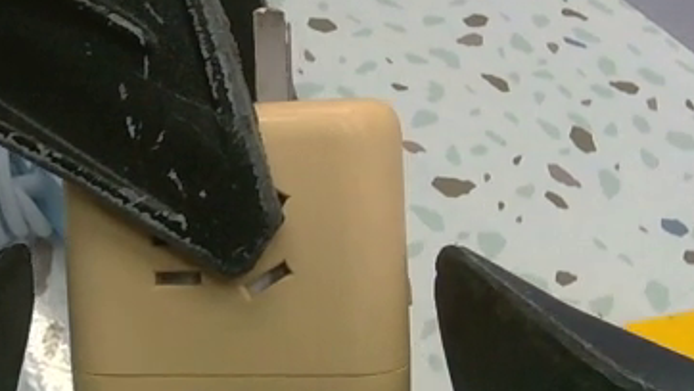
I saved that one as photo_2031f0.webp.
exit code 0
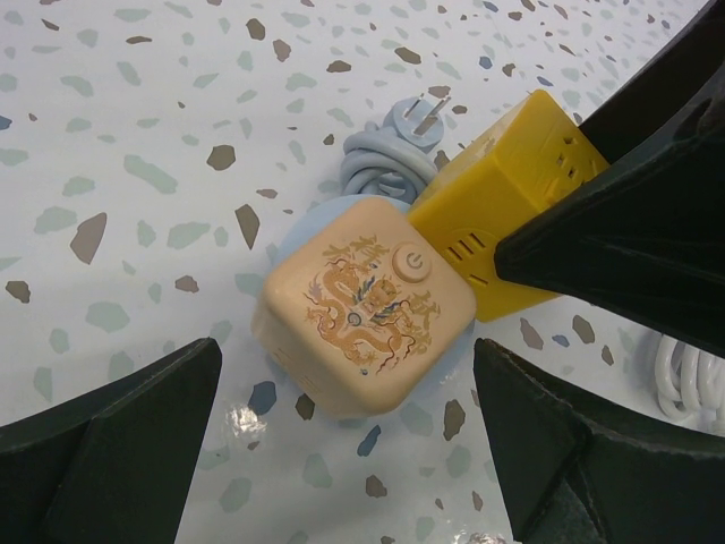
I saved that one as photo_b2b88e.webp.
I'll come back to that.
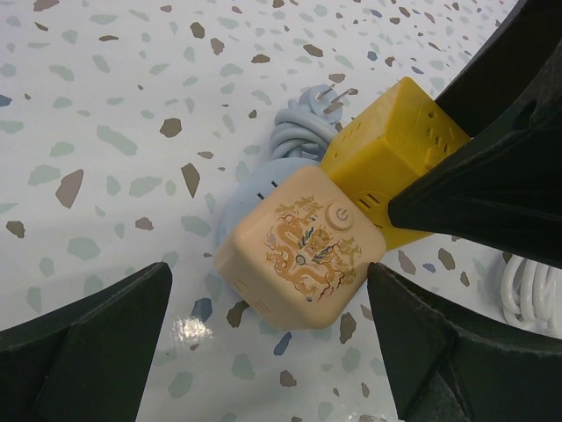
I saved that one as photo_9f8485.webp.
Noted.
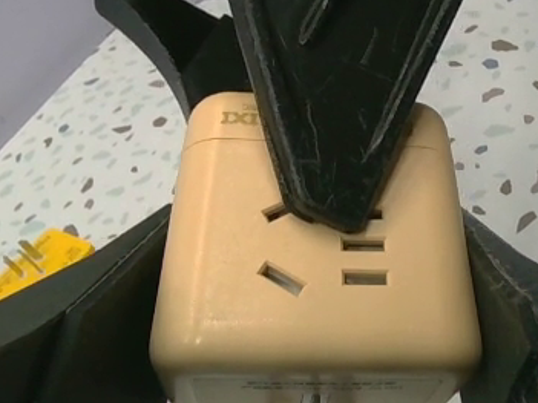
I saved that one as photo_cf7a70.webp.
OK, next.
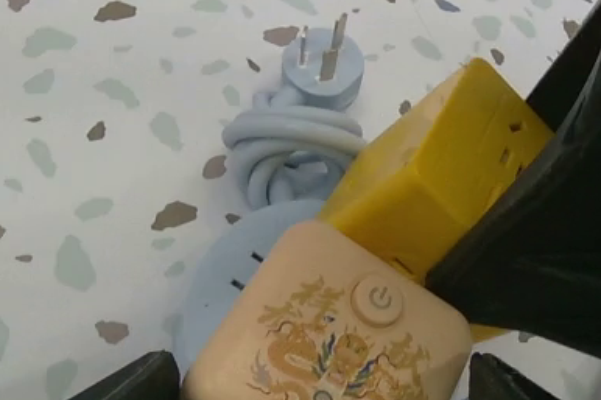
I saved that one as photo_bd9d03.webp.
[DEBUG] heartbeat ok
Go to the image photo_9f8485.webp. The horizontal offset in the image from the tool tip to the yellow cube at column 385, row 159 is 5.1 cm right.
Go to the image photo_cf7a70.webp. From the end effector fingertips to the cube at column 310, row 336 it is 5.4 cm.
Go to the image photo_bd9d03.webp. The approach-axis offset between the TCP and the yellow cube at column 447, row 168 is 4.1 cm.
